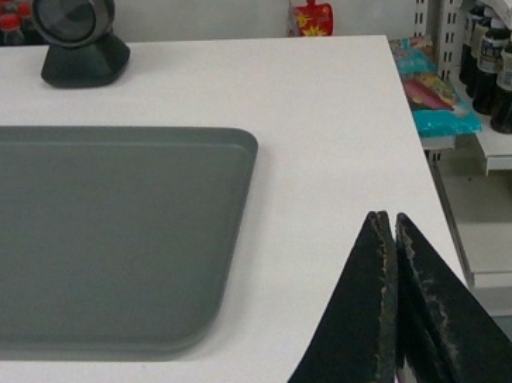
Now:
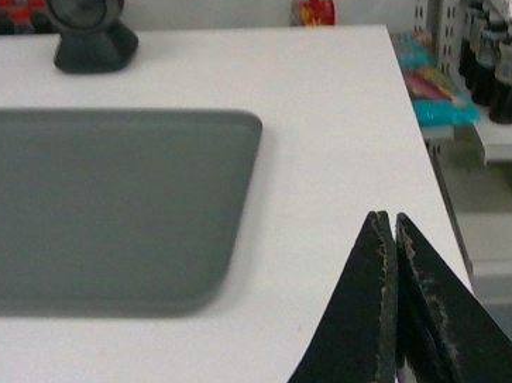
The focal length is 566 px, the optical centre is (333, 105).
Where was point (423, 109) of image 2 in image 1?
[424, 118]
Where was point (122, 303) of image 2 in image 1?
[107, 342]
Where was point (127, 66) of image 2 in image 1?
[118, 79]
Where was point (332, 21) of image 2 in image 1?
[330, 28]
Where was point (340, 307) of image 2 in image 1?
on the gripper
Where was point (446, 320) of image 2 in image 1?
on the gripper
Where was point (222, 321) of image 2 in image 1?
[213, 362]
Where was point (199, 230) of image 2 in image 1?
[190, 259]
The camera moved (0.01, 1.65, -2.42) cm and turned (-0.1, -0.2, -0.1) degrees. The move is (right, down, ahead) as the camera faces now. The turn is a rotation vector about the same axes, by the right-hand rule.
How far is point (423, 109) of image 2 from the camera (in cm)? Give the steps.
In image 1: (424, 118)
Lens distortion: small
With the camera's turn undone = (424, 118) rotated by (0.1, 0.2, 0.1) degrees = (426, 117)
Shift in y = 117 - 109 = 8 px, too small to triangulate
Estimated depth ~ 102.4 cm
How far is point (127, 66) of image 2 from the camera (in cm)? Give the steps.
In image 1: (118, 79)
Lens distortion: small
With the camera's turn undone = (118, 79) rotated by (0.1, 0.2, 0.1) degrees = (120, 78)
Shift in y = 78 - 66 = 12 px
Pixels from centre = 78 - 105 = -27 px
Depth = (focal length * move down - pixels from centre * move ahead) / shift = (566 * 1.65 - (-27) * (-2.42)) / 12 = (933.9 - 65.34) / 12 = 868.56 / 12 = 72.4 cm
